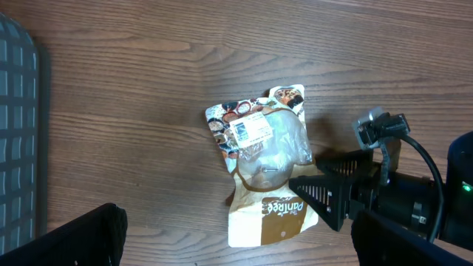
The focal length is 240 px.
**what sideways move puts the gripper in line with the white label in inches? Positive means right.**
0.6

